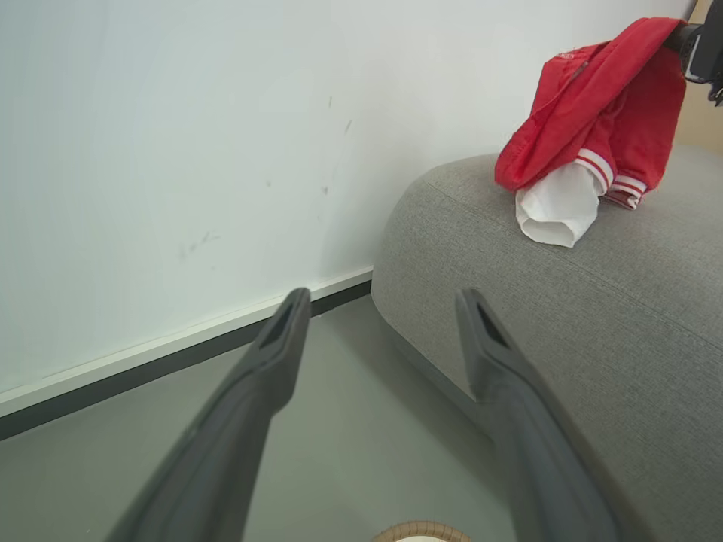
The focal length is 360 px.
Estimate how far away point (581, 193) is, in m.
0.358
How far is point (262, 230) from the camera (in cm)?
50.6
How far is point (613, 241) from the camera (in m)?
0.364
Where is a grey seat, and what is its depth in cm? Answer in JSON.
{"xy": [682, 321], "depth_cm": 31.0}
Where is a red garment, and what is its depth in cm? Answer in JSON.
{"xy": [602, 121], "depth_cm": 34.9}
